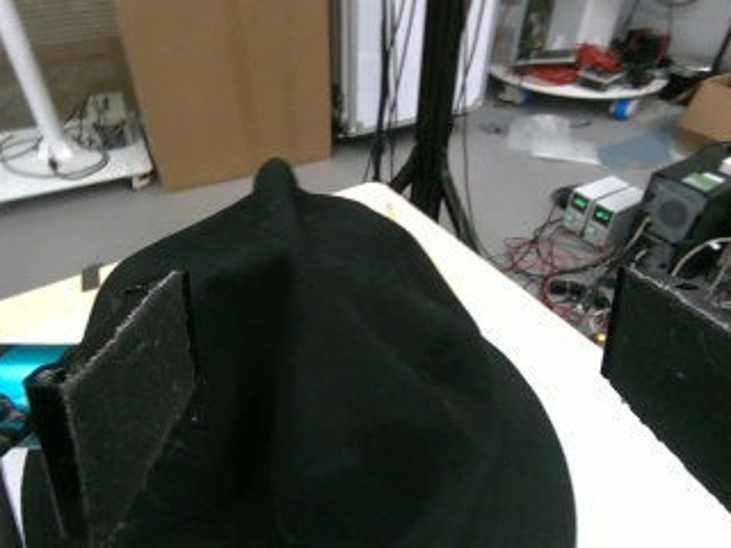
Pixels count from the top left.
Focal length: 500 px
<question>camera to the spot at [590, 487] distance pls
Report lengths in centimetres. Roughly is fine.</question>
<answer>40 cm or so.</answer>
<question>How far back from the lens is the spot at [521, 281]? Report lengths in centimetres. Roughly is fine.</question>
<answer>It's roughly 162 cm from the lens.</answer>
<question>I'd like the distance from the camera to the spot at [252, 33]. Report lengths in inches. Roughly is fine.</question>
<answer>Maybe 71 in.</answer>
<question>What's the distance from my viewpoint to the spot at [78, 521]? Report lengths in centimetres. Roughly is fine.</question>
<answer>I'd say 6 cm.</answer>
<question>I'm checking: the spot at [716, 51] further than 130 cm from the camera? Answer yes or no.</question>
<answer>yes</answer>
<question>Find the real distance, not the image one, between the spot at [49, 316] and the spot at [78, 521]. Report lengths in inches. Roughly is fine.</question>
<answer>Around 23 in, point to point.</answer>
